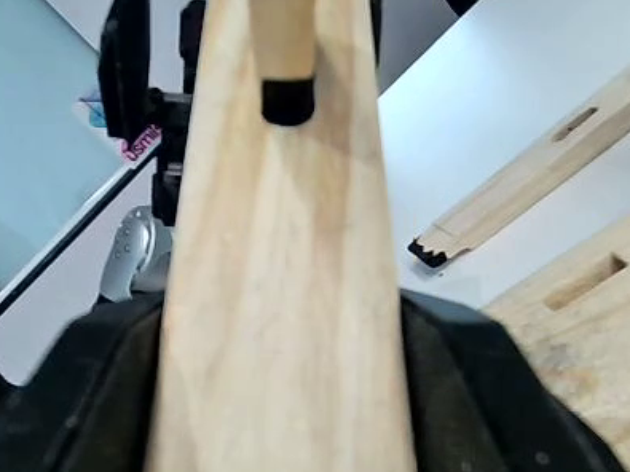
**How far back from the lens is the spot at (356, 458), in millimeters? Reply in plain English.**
From where the picture was taken, the spot at (356, 458) is about 70 millimeters away.

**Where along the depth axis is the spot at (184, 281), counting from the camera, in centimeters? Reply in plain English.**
Seen from the camera, the spot at (184, 281) lies at a depth of 8.5 centimeters.

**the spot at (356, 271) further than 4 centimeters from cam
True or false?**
true

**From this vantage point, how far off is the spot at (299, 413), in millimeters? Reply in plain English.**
Along the camera's viewing axis, the spot at (299, 413) is 73 millimeters out.

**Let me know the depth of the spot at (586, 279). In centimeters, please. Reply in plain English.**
In this image, the depth of the spot at (586, 279) is roughly 23.7 centimeters.

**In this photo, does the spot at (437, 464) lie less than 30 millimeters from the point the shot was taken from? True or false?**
false

